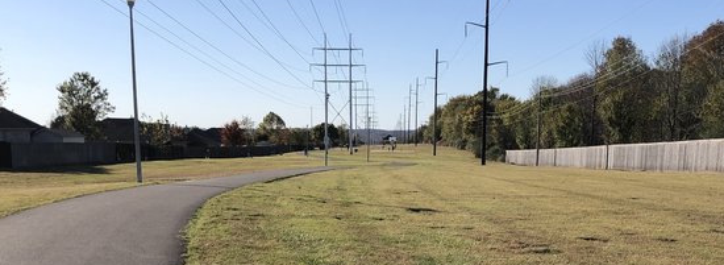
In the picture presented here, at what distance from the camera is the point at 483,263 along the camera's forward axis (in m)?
7.95

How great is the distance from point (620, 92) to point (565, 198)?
161ft

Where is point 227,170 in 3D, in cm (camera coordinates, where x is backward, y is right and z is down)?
(-4174, -801, 229)

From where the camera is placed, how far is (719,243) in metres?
8.99

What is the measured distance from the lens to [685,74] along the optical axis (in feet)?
211

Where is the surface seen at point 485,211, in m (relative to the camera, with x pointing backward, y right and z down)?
(-13.78, 2.51, 1.61)

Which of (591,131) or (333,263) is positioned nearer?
(333,263)

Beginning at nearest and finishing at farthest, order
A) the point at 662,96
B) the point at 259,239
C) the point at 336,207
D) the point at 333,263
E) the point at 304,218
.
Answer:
1. the point at 333,263
2. the point at 259,239
3. the point at 304,218
4. the point at 336,207
5. the point at 662,96

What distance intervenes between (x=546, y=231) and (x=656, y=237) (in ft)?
5.48

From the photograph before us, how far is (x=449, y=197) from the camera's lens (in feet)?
58.0

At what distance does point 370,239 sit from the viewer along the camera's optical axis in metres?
9.92

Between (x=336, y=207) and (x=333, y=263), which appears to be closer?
(x=333, y=263)

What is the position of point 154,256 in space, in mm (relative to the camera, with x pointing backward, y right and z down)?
(-8817, -2582, 1552)

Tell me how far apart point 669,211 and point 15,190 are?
66.4 ft

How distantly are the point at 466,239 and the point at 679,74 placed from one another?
2471 inches

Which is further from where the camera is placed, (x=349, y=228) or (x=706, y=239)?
(x=349, y=228)

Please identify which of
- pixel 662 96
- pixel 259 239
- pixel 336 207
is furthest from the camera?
pixel 662 96

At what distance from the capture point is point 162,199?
16.6 meters

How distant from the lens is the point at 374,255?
8546 mm

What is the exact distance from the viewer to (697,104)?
206 feet

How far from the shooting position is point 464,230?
10.9 metres

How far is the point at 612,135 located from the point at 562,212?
54109mm

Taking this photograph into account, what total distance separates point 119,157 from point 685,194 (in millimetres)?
53090
